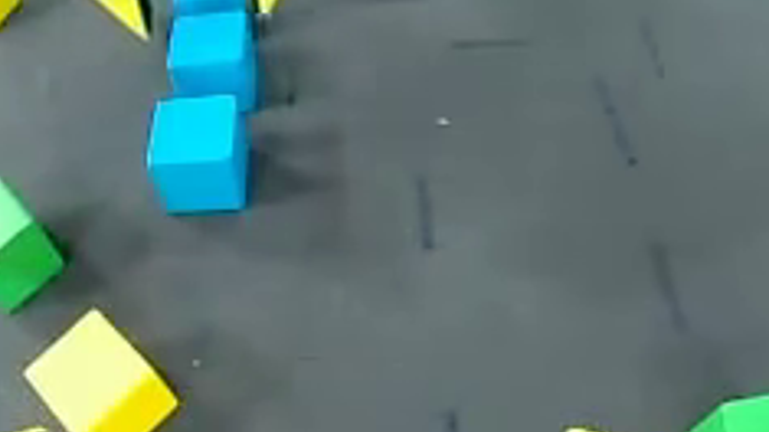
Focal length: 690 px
Packing a shelf left to right in the order shown in the photo, does the blue cube at pixel column 197, row 158 go in after or before the green cube at pixel column 1, row 247? Return JSON. -> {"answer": "after"}
To increase the gap between the blue cube at pixel column 197, row 158 and the green cube at pixel column 1, row 247 by moving only the blue cube at pixel column 197, row 158, do I sweep it right or left in the image? Return JSON. -> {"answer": "right"}
